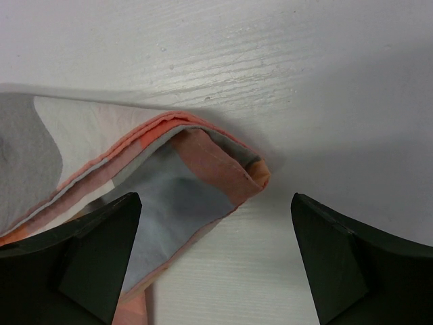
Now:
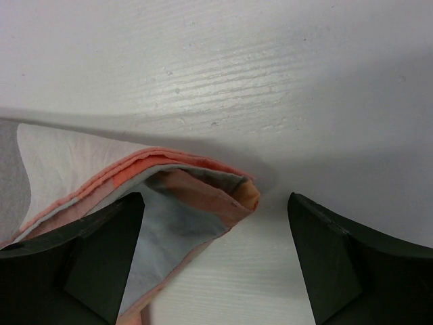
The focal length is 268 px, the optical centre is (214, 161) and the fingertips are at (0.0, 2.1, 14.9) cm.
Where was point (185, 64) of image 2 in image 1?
[179, 40]
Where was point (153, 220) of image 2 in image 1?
[160, 200]
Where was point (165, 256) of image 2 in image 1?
[171, 235]
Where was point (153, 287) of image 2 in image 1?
[158, 266]
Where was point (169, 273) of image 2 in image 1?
[175, 252]
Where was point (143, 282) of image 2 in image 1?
[149, 260]
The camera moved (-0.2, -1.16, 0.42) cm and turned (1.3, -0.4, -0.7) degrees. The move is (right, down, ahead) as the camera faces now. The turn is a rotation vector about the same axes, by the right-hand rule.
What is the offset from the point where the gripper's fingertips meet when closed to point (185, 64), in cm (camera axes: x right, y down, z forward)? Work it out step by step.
Match in image 1: (179, 40)
Lens distortion: small
With the camera's turn undone = (179, 40) rotated by (-1.3, 0.4, 0.7) degrees = (183, 47)
Disparity in y = 47 - 64 = -17 px
Pixels from centre = 47 - 161 = -114 px
Depth = (focal length · move down - pixels from centre · move ahead) / disparity = (268 · (-1.16) - (-114) · 0.42) / (-17) = (-310.88 - (-47.88)) / (-17) = -263 / (-17) = 15.5 cm
Right of the camera = (x - centre x) · depth / focal length = (185 - 214) · 15.5 / 268 = -1.7 cm
Down from the camera = (y - centre y) · depth / focal length = (64 - 161) · 15.5 / 268 = -5.6 cm
Offset = (right, down, depth) - fingertips = (-1.7, -5.6, 15.5) - (0.0, 2.1, 14.9) = (-1.7, -7.7, 0.6) cm
Between the fingers? no
